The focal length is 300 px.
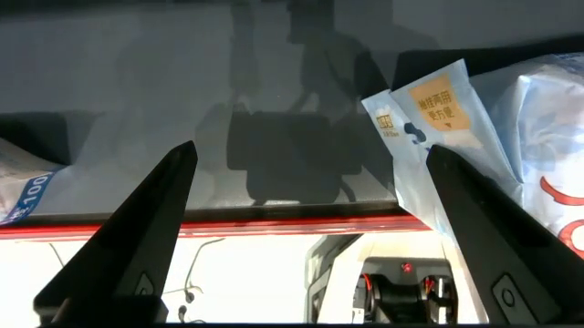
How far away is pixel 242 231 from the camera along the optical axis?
0.672 feet

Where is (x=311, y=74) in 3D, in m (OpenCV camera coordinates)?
(0.013, -0.060, 0.195)

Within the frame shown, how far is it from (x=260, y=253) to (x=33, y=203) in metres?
0.99

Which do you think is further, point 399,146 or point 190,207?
point 190,207

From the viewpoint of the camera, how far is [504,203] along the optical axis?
3.58 inches

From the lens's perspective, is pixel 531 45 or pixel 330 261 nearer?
pixel 531 45

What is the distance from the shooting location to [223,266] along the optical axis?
116.1 cm

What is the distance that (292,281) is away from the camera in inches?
45.96

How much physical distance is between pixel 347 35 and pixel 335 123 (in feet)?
0.18

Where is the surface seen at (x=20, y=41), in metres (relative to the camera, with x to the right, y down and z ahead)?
(-0.182, -0.085, 0.204)

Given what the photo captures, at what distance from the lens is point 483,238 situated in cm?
9.1

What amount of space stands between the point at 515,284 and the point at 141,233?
0.10 m

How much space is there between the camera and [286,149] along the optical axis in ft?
0.65

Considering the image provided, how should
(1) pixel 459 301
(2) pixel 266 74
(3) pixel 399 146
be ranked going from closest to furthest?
(3) pixel 399 146
(2) pixel 266 74
(1) pixel 459 301

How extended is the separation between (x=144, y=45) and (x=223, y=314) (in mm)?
1229

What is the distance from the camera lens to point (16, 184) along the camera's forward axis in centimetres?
18.1

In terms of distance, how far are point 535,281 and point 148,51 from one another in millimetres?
224

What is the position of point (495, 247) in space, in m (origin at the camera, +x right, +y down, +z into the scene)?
(0.057, 0.023, 0.085)

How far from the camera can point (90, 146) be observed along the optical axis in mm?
204

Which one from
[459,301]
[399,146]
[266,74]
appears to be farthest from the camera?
[459,301]

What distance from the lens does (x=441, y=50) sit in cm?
18.9

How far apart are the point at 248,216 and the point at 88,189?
0.361ft
